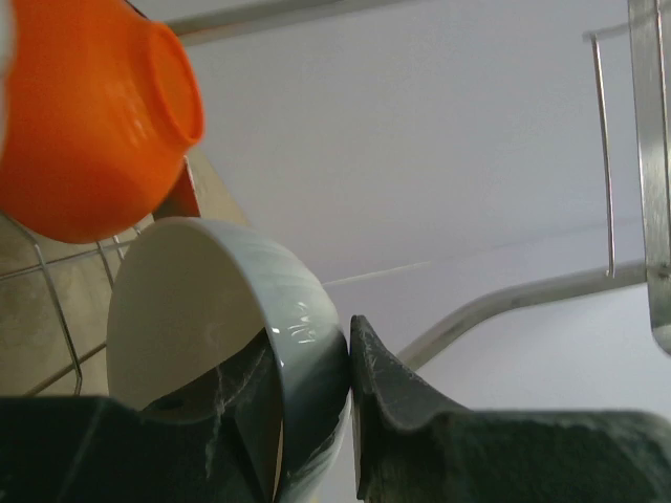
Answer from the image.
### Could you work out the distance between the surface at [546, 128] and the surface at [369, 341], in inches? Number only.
24.2

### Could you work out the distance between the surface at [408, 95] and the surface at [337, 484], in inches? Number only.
29.1

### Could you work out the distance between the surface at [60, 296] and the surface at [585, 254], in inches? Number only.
40.9

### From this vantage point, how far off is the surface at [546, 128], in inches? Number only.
23.8

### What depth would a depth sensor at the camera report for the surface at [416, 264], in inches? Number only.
39.3

